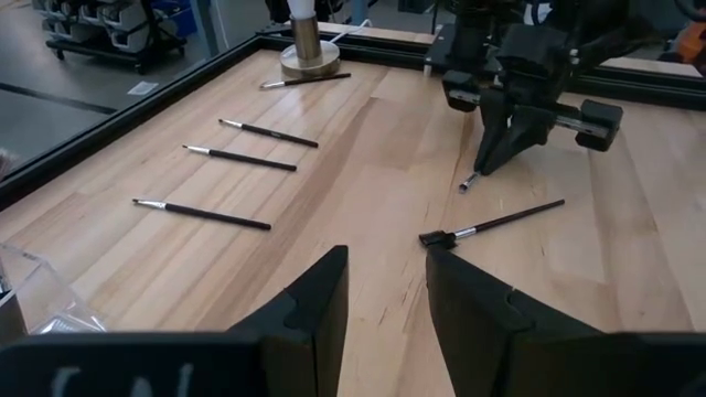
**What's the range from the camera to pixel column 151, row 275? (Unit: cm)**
27.9 cm

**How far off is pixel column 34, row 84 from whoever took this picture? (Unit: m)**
2.557 m

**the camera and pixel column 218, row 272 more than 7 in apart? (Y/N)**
Y

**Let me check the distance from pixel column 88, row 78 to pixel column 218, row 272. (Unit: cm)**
315.3 cm

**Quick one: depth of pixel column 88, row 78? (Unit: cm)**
262.3 cm

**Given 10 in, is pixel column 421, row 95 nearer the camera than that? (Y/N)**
N

